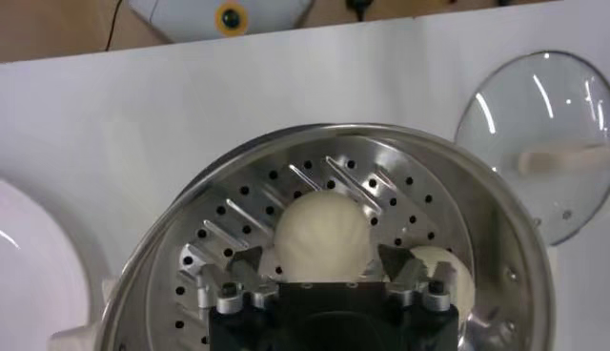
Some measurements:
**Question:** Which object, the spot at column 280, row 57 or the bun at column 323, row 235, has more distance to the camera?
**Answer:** The spot at column 280, row 57

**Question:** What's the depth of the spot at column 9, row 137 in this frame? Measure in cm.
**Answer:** 33.0 centimeters

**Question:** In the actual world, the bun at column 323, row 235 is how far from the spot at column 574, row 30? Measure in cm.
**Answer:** 51.8 centimeters

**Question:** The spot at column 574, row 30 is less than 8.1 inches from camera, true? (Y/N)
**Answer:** N

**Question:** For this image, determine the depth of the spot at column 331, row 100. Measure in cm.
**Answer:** 39.7 centimeters

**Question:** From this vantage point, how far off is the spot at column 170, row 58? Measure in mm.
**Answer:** 351 millimeters

